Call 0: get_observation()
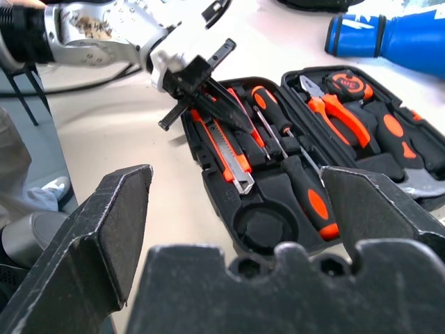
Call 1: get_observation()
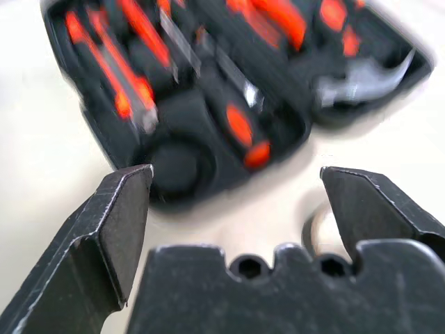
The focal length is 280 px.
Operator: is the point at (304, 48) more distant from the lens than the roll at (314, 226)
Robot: yes
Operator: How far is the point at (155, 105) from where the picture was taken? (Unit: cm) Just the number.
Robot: 20.8
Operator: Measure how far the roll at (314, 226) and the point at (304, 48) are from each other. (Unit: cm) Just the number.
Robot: 15.9
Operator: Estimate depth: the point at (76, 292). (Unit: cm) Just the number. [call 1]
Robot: 5.5
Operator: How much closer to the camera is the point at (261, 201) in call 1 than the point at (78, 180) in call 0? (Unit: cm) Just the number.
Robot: 9.9
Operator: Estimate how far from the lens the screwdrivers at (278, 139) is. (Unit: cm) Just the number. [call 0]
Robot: 31.3
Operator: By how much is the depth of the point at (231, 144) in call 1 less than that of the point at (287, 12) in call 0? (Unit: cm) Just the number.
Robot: 34.7
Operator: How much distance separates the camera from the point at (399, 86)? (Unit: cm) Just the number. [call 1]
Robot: 21.6
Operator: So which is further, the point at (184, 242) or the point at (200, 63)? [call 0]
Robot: point at (200, 63)
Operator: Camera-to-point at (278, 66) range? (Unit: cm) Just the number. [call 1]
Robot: 22.3
